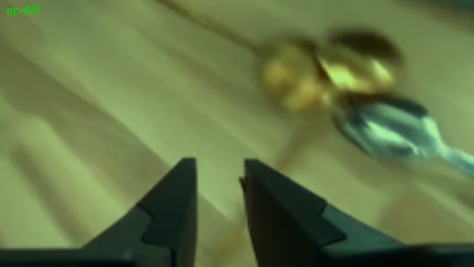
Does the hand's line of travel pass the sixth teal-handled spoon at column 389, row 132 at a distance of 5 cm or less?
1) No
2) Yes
1)
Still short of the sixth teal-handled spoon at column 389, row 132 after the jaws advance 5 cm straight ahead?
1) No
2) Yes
2)
